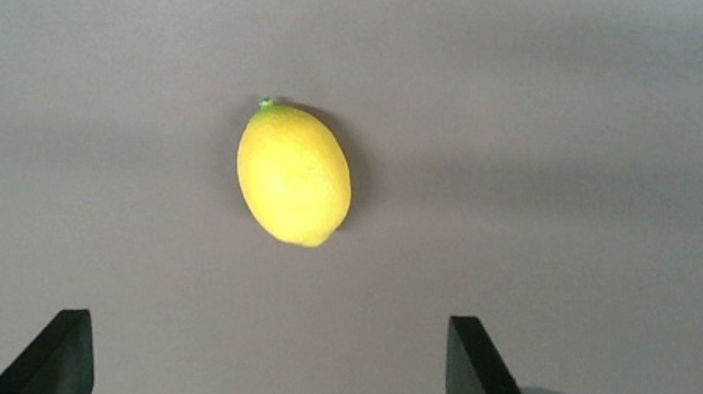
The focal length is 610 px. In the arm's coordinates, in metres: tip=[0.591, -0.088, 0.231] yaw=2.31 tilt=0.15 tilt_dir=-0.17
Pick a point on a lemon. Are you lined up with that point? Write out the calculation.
Lemon: pixel (295, 184)
Going straight down, the gripper lands at: (330, 164)
Gap right in the picture ≈ -0.020 m
Gap up in the picture ≈ -0.009 m
Picture right, in the arm's axes = (cos(yaw), sin(yaw)) = (cos(2.31), sin(2.31)) = (-0.674, 0.739)
Picture up, in the arm's axes = (-sin(yaw), cos(yaw)) = (-0.739, -0.674)
Move = gap right × picture right + gap up × picture up = -0.020 × (-0.674, 0.739) + (-0.009) × (-0.739, -0.674) = (0.020, -0.009) m
Target = tip + move = (0.591, -0.088) + (0.020, -0.009) = (0.611, -0.097) m
Distance to move = √(0.020² + (-0.009)²) = 0.022 m
Lined up (within 0.02 m)? 0.022 ≥ 0.02, so no
